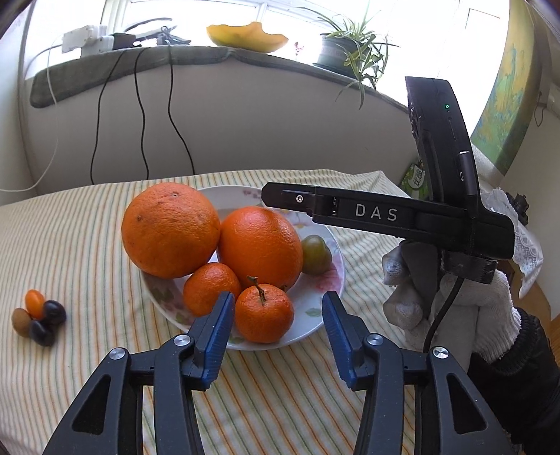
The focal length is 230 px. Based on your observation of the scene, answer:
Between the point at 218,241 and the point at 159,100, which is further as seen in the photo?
the point at 159,100

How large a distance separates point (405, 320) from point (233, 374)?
0.124 meters

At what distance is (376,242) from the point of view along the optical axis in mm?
292

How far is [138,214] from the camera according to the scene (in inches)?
4.86

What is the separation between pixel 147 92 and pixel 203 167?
219 millimetres

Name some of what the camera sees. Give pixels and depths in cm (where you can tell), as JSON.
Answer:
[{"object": "green fruit", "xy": [315, 250], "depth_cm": 18.8}, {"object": "potted plant", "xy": [342, 50]}, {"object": "floral plate", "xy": [319, 322]}, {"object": "yellow dish", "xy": [246, 35]}]

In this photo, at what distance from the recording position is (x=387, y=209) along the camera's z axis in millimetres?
100

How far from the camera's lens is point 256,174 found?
0.347 m

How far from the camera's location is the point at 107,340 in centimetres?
12.1

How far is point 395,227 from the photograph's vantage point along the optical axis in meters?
0.099

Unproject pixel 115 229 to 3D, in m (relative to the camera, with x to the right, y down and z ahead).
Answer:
(-0.180, 0.000, 0.203)

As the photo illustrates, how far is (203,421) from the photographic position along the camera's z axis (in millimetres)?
102

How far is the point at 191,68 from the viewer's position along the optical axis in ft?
1.056

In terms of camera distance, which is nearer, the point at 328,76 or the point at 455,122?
the point at 455,122

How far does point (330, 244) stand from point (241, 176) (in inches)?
7.20

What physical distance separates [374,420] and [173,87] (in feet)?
1.563

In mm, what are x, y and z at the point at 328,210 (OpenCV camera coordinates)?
(25, -9, 115)

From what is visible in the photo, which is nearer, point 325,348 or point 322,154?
point 325,348
